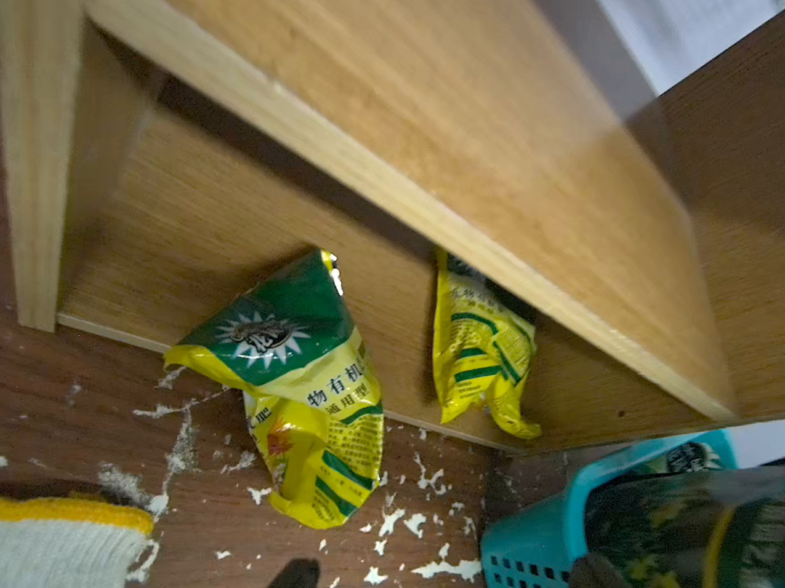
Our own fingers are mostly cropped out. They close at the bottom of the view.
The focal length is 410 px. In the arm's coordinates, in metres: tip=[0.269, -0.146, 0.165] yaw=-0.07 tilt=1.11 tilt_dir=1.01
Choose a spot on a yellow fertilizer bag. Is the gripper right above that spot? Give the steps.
Yellow fertilizer bag: pixel (282, 347)
Going straight down, the gripper lands at: (217, 566)
Offset right in the image: about -0.015 m (measured parallel to the ground, though from here the point appears right of the landing spot)
Offset up in the image: about 0.074 m
Image right, in the arm's axes = (cos(yaw), sin(yaw)) = (cos(-0.07), sin(-0.07)) = (0.998, -0.070)
Image up, in the arm's axes = (-sin(yaw), cos(yaw)) = (0.070, 0.998)
Move = offset right * image right + offset up * image up = -0.015 * (0.998, -0.070) + 0.074 * (0.070, 0.998) = (-0.010, 0.075) m
Target = tip + move = (0.269, -0.146) + (-0.010, 0.075) = (0.259, -0.071) m
Distance to move = sqrt((-0.010)^2 + 0.075^2) = 0.076 m
Lined up (within 0.02 m)? 0.076 >= 0.02, so no
